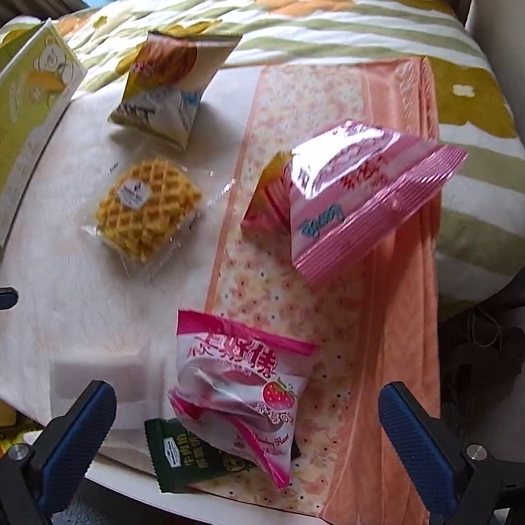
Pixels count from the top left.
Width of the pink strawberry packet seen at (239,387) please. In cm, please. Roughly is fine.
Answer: 7 centimetres wide.
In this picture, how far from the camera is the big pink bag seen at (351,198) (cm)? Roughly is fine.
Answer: The depth is 14 centimetres.
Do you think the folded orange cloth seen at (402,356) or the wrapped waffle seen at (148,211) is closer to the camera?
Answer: The folded orange cloth, it seems.
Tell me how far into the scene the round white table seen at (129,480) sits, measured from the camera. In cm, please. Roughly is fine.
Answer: 19 centimetres.
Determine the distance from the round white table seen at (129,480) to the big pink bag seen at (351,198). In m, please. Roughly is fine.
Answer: Straight line: 0.23 metres.
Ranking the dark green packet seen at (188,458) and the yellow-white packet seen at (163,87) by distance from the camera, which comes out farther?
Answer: The farther one is the yellow-white packet.
